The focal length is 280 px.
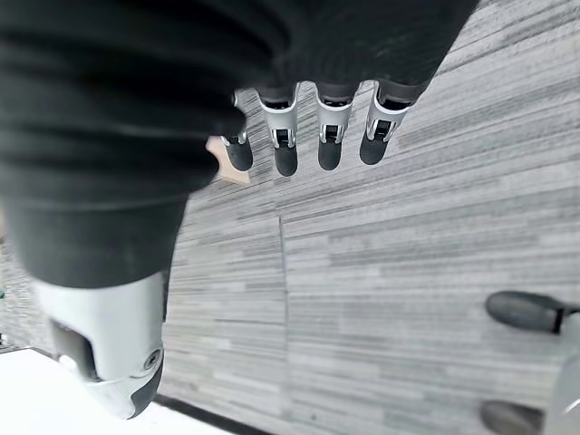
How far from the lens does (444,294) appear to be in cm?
57.8

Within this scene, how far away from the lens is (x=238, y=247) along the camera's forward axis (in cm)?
92.0

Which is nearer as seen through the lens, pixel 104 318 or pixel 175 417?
pixel 104 318

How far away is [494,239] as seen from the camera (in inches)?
20.81

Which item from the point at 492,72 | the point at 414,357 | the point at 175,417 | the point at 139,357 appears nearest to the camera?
the point at 139,357

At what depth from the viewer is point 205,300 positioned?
1.014 meters

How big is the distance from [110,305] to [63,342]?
0.017 metres

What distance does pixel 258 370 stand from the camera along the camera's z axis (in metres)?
0.862

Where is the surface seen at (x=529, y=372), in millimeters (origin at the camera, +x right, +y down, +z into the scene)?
(446, 248, 500)

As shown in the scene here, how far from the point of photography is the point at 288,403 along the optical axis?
794mm

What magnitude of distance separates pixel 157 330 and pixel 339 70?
3.48 inches

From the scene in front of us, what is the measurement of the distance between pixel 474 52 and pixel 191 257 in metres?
0.975

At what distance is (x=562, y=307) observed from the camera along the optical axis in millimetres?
475

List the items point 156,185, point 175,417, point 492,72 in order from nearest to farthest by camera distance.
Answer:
point 156,185 < point 492,72 < point 175,417

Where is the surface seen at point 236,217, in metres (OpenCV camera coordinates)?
(-0.131, -0.044, 0.928)

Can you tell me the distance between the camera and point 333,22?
0.061 m

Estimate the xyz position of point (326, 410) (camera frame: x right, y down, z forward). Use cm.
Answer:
(12.8, 45.3, 72.8)

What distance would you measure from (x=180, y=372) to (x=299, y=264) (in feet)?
2.257

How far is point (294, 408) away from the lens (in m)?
0.783

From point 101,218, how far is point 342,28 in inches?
2.50

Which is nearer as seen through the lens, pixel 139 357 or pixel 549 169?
pixel 139 357

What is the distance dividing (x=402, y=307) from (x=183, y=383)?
87.2 cm

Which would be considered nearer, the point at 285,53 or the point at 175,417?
the point at 285,53
